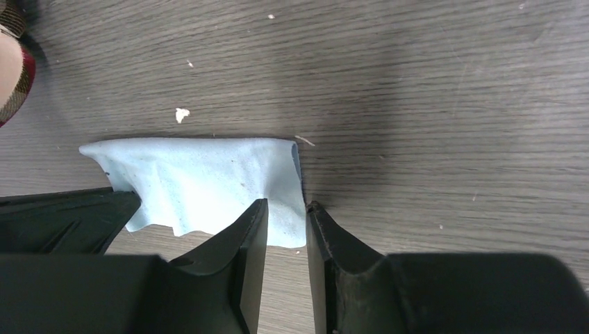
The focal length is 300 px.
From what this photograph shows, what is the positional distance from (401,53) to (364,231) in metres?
0.08

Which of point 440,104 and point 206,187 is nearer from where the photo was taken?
point 440,104

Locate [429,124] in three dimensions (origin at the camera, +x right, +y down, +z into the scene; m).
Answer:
(0.051, -0.017, 0.111)

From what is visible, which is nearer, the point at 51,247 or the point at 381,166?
the point at 381,166

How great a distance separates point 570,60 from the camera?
0.288 feet

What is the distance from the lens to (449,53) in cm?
9.7

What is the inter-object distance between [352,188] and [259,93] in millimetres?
59

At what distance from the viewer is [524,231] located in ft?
0.39

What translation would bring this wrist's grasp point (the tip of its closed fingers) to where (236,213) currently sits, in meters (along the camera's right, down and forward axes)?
(-0.028, 0.006, 0.020)

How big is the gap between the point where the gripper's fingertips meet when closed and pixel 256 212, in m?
0.03

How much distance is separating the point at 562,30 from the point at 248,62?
103 millimetres

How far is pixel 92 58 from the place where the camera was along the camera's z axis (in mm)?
152

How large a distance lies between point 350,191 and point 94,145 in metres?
0.15

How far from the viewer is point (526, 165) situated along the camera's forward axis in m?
0.11

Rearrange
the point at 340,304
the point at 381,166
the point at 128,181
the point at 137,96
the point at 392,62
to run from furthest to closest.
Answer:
the point at 128,181 > the point at 137,96 > the point at 381,166 > the point at 392,62 > the point at 340,304

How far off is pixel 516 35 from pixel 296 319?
193 millimetres

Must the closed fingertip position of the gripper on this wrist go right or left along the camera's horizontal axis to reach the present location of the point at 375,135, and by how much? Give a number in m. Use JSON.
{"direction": "right", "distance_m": 0.037}

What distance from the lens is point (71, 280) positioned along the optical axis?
32 millimetres

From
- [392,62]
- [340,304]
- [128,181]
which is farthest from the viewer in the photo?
[128,181]

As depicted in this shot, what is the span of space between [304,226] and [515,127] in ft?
0.32

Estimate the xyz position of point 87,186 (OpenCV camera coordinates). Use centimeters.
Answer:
(-14.6, 1.1, 21.4)

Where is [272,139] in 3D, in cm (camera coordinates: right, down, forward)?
(-0.8, -1.4, 13.7)

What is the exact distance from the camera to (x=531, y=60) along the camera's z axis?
0.09 metres

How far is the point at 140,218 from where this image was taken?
0.20 m

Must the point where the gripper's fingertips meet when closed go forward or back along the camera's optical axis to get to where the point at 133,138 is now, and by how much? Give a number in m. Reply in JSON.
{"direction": "forward", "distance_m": 0.021}

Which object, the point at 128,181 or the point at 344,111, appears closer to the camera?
the point at 344,111

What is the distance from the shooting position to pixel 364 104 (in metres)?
0.12
